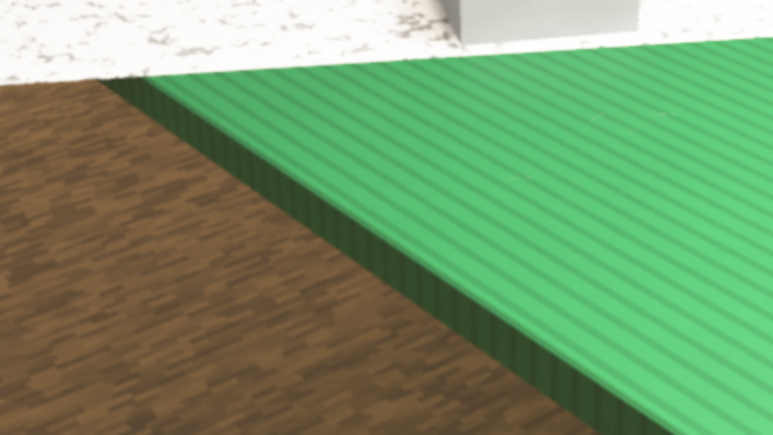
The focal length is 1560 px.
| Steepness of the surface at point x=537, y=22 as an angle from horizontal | 90 deg |
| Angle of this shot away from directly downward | 60 deg |
